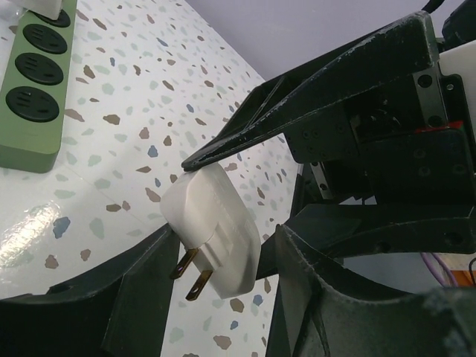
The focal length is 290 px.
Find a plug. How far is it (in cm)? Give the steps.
Pixel: (211, 224)
Edge pixels: (201, 169), (222, 297)
Apparent span = √((222 − 201)² + (297 − 169)²) = 130 px
Real span ≈ 6.4 cm
Distance = focal length × real span ÷ apparent span = 290 × 6.4 ÷ 130 = 14.3 cm
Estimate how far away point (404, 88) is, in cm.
14.8
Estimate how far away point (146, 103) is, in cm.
37.6
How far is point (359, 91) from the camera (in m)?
0.128
